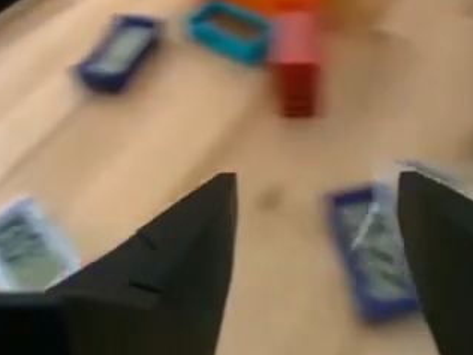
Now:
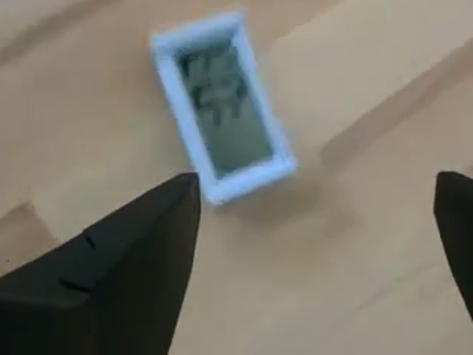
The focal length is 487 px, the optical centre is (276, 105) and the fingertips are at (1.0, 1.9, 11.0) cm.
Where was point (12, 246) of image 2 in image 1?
out of view
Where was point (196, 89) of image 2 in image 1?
[4, 251]
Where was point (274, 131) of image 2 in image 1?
[66, 252]
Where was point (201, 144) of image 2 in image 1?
[7, 285]
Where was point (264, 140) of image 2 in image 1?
[60, 263]
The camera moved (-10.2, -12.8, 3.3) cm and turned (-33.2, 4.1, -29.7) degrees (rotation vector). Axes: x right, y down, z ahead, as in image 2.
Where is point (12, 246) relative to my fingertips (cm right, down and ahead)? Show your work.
In image 1: out of view, so can't triangulate
Estimated depth ≈ 16.4 cm
Right of the camera = (x − centre x) × depth ÷ focal length = (12 − 276) × 16.4 ÷ 487 = -8.9 cm
Down from the camera = (y − centre y) × depth ÷ focal length = (246 − 105) × 16.4 ÷ 487 = 4.7 cm
From the fingertips = (right, down, depth) − fingertips = (-8.9, 4.7, 16.4) − (1.0, 1.9, 11.0) = (-9.9, 2.8, 5.4) cm
Is that point where the fingertips would close? no
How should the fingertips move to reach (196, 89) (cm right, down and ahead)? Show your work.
In image 1: (4, 251)
Lens distortion: small
Without the rotation = (4, 251) rotated by (33.2, -4.1, 29.7) degrees = (-33, -216)
Disparity in y = -216 − 89 = -305 px
Pixels from centre = -216 − 105 = -321 px
Depth = (focal length × move down − pixels from centre × move ahead) ÷ disparity = (487 × (-12.8) − (-321) × 3.3) ÷ (-305) = (-6233.6 − (-1059.3)) ÷ (-305) = -5174.3 ÷ (-305) = 17.0 cm
Right of the camera = (x − centre x) × depth ÷ focal length = (196 − 276) × 17.0 ÷ 487 = -2.8 cm
Down from the camera = (y − centre y) × depth ÷ focal length = (89 − 105) × 17.0 ÷ 487 = -0.6 cm
From the fingertips = (right, down, depth) − fingertips = (-2.8, -0.6, 17.0) − (1.0, 1.9, 11.0) = (-3.8, -2.5, 6.0) cm
Is that point where the fingertips would close? no
